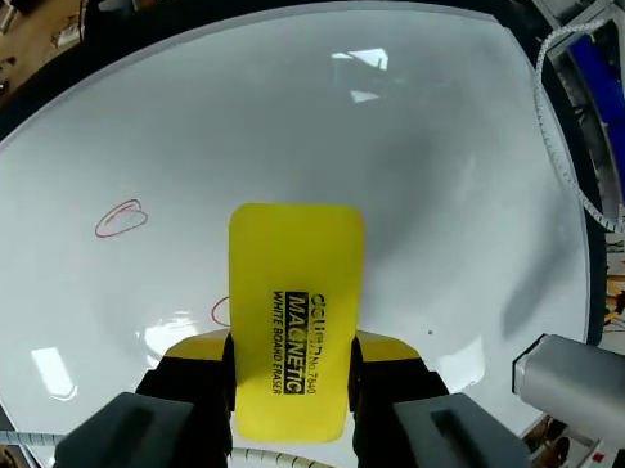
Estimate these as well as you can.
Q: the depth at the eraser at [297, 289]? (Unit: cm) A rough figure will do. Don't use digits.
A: nine centimetres
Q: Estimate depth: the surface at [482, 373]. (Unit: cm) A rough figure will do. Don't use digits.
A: twenty centimetres
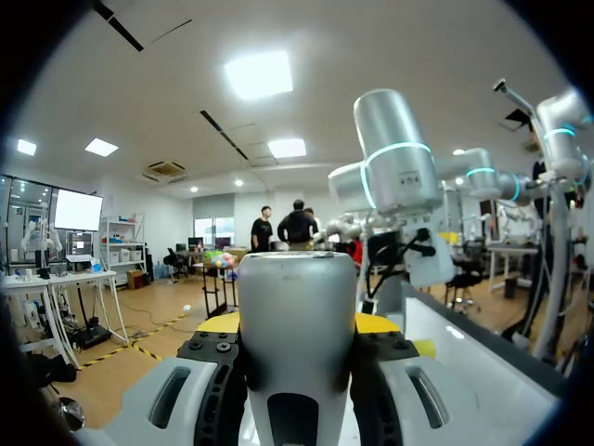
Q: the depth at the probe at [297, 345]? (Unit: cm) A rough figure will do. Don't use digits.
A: seven centimetres
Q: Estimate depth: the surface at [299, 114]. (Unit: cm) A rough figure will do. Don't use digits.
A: two hundred thirty-one centimetres
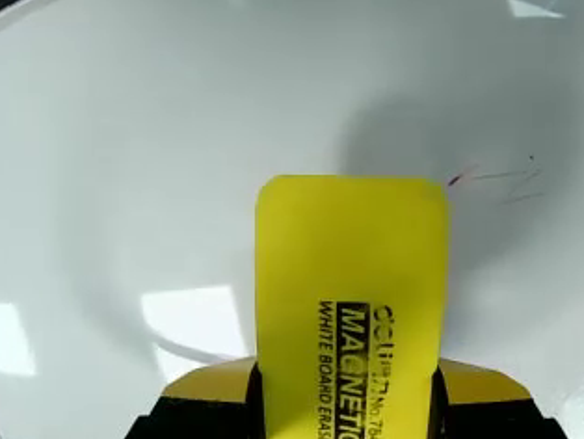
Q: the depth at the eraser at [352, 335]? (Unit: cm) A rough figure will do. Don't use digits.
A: nine centimetres
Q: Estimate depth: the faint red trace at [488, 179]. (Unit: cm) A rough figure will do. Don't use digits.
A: sixteen centimetres
